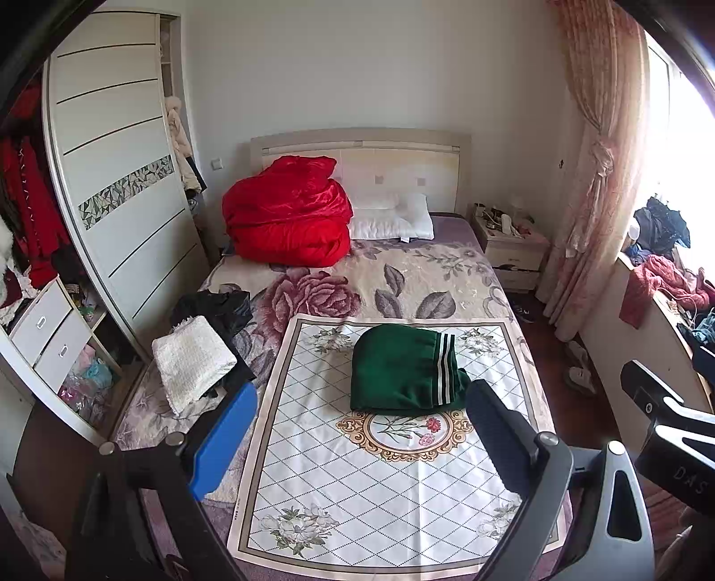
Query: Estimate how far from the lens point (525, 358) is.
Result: about 830 mm
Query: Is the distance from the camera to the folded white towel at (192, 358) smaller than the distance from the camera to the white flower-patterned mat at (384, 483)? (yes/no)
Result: no
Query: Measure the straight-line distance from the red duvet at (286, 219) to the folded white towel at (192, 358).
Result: about 738 mm
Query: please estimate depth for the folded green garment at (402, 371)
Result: about 765 mm
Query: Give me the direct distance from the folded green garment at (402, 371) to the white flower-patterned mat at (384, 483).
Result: about 320 mm
